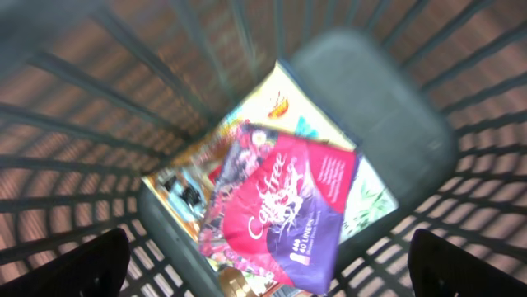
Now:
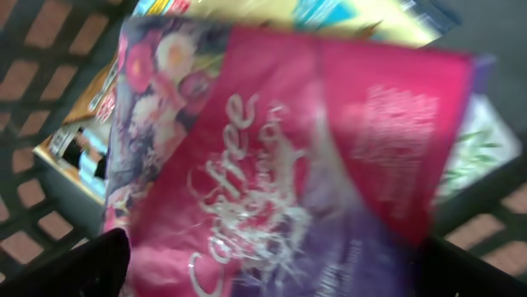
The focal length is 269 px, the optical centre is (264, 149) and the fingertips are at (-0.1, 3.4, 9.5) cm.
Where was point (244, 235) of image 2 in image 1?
[275, 208]
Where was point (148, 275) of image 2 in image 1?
[230, 225]
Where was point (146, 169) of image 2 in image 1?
[241, 177]
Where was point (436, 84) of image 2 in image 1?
[342, 158]
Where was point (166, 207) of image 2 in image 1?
[245, 194]
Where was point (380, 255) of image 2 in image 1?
[328, 217]
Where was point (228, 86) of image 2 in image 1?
[277, 150]
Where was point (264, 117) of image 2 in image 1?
[288, 162]
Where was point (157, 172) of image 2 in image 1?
[245, 178]
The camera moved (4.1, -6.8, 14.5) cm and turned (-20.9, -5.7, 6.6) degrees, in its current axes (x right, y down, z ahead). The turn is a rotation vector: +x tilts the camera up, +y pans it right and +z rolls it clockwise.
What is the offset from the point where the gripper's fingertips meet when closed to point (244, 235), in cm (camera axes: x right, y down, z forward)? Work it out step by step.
Same point in image 1: (275, 208)
Lens distortion: small
Corrected for the turn = (275, 208) rotated by (20.9, 5.7, -6.6) degrees = (303, 106)
Disparity in y = 106 - 235 = -129 px
Pixels from centre = 106 - 149 = -43 px
Depth = (focal length * move down - pixels from centre * move ahead) / disparity = (269 * (-6.8) - (-43) * 14.5) / (-129) = (-1829.2 - (-623.5)) / (-129) = -1205.7 / (-129) = 9.3 cm
Right of the camera = (x - centre x) * depth / focal length = (244 - 264) * 9.3 / 269 = -0.7 cm
Down from the camera = (y - centre y) * depth / focal length = (235 - 149) * 9.3 / 269 = 3.0 cm
Offset = (right, down, depth) - fingertips = (-0.7, 3.0, 9.3) - (-0.1, 3.4, 9.5) = (-0.6, -0.4, -0.2) cm
Is that point where the fingertips would close? yes
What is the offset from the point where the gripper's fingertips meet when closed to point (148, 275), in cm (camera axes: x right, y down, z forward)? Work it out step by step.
Same point in image 1: (230, 225)
Lens distortion: small
Corrected for the turn = (230, 225) rotated by (20.9, 5.7, -6.6) degrees = (261, 127)
Disparity in y = 127 - 275 = -148 px
Pixels from centre = 127 - 149 = -22 px
Depth = (focal length * move down - pixels from centre * move ahead) / disparity = (269 * (-6.8) - (-22) * 14.5) / (-148) = (-1829.2 - (-319)) / (-148) = -1510.2 / (-148) = 10.2 cm
Right of the camera = (x - centre x) * depth / focal length = (148 - 264) * 10.2 / 269 = -4.4 cm
Down from the camera = (y - centre y) * depth / focal length = (275 - 149) * 10.2 / 269 = 4.8 cm
Offset = (right, down, depth) - fingertips = (-4.4, 4.8, 10.2) - (-0.1, 3.4, 9.5) = (-4.3, 1.4, 0.7) cm
Is that point where the fingertips would close? maybe
